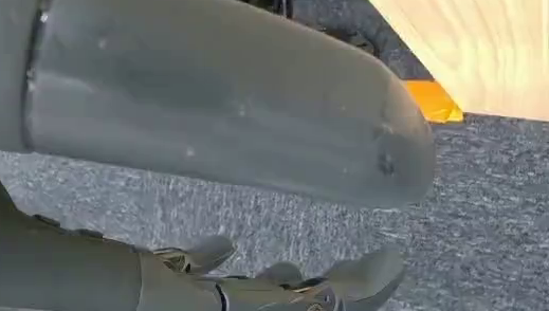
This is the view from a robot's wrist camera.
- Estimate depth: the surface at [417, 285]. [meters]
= 0.668
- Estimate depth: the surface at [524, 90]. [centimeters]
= 42.4
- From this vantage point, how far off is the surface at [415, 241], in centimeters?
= 67.3
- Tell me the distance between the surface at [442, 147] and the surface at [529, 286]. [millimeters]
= 217
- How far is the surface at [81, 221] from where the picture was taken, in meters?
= 1.038
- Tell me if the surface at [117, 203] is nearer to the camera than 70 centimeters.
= No.
